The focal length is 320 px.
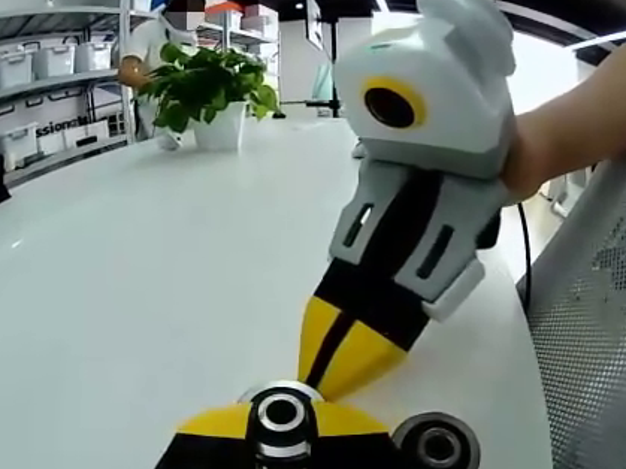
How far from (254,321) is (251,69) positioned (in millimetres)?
707

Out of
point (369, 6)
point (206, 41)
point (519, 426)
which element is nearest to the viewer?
point (519, 426)

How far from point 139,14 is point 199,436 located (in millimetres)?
2983

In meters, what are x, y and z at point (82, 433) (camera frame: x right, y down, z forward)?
(-0.116, 0.099, 0.104)

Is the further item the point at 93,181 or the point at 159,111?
the point at 159,111

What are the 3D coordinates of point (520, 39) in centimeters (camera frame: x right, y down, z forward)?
(377.8, -358.4, 395.2)

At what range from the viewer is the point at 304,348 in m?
0.15

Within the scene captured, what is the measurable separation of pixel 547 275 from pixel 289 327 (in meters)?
0.22

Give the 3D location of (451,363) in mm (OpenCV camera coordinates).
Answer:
(85, 75, 165)

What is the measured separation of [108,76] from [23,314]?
2.53 m

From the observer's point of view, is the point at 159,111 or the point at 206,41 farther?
the point at 206,41

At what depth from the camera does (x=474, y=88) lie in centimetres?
9.2

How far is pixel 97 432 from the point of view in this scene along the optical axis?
0.11 metres

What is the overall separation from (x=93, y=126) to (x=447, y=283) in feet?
9.03

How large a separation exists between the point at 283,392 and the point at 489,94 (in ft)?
0.48

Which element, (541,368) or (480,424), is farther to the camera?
(541,368)

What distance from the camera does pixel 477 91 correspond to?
92mm

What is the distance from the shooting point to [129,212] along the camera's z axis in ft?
1.25

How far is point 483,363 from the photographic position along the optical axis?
16.3cm

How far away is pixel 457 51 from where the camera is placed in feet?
0.30

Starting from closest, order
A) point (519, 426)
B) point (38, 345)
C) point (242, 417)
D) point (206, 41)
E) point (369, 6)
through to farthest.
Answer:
point (242, 417) → point (519, 426) → point (38, 345) → point (206, 41) → point (369, 6)

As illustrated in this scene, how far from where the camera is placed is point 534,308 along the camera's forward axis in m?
0.21

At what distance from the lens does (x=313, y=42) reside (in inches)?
70.95
